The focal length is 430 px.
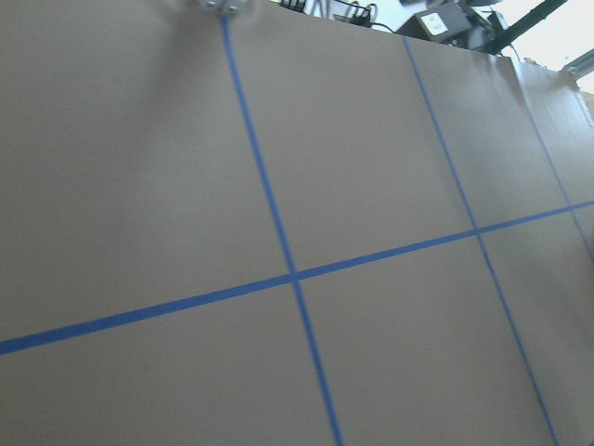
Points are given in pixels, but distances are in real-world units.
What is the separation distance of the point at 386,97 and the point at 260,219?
1.181 feet

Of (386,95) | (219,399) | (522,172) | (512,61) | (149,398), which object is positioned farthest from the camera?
(512,61)

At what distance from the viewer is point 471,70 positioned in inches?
36.50

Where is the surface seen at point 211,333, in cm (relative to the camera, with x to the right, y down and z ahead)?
(-8.4, 10.6, 42.3)

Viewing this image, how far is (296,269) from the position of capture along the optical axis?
1.653ft

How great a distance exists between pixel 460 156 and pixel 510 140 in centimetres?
21.2

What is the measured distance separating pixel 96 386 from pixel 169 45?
0.378m

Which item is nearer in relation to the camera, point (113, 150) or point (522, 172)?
point (113, 150)

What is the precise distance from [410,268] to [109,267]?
15.76 inches

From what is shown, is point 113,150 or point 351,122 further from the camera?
point 351,122

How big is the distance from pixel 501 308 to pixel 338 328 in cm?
34.4

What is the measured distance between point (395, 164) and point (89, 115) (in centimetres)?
43.7

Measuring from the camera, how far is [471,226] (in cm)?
73.4

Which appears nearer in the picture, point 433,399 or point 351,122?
point 433,399

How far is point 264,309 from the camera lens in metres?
0.463

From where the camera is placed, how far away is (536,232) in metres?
0.851

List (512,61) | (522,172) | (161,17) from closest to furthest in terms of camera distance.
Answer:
(161,17), (522,172), (512,61)

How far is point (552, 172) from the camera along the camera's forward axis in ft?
3.242

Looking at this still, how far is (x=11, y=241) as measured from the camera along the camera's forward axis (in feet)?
1.167

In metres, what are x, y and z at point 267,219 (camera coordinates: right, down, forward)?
(-0.034, -0.006, 0.505)

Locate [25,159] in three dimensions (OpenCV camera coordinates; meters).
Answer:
(-0.242, -0.058, 0.382)

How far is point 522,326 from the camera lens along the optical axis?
71.8 centimetres

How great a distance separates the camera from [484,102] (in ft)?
2.991
